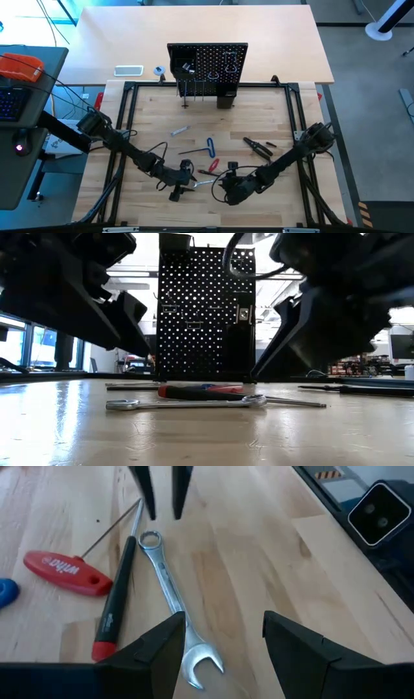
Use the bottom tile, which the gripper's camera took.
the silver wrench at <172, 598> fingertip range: 6.7 centimetres
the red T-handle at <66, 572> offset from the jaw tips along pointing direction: 5.4 centimetres
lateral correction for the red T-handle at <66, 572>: Left
